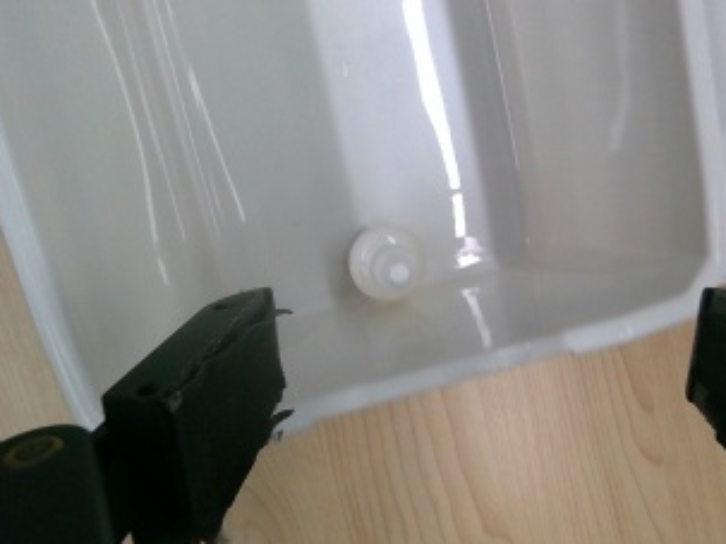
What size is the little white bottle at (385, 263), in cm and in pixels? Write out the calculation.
Real span ≈ 3.6 cm
Endpoints: (385, 226), (385, 300)
Span in pixels = 300 - 226 = 74 px
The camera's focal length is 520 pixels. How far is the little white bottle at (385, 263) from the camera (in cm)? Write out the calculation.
Depth = focal length * real span / span in pixels = 520 * 3.6 / 74 = 25.3 cm
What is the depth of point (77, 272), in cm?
13.3
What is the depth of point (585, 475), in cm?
28.8
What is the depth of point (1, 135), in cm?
11.3
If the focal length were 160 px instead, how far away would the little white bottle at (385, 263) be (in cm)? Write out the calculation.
Depth = focal length * real span / span in pixels = 160 * 3.6 / 74 = 7.8 cm
